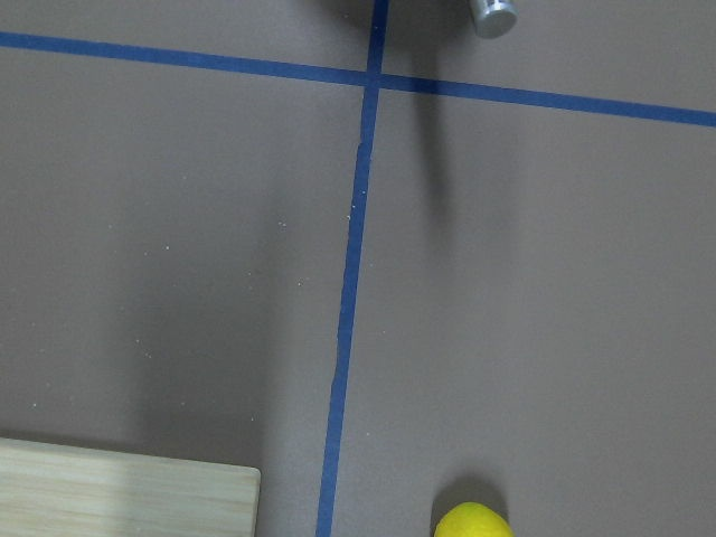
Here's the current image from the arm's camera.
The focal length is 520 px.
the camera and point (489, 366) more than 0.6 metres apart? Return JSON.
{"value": false}
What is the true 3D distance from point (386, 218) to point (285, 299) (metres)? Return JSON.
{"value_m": 0.088}
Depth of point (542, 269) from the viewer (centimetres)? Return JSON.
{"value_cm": 35.4}
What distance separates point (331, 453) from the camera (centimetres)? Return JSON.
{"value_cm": 34.7}
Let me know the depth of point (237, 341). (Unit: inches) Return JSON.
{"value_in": 13.7}
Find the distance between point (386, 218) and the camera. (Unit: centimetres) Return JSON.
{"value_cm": 35.3}
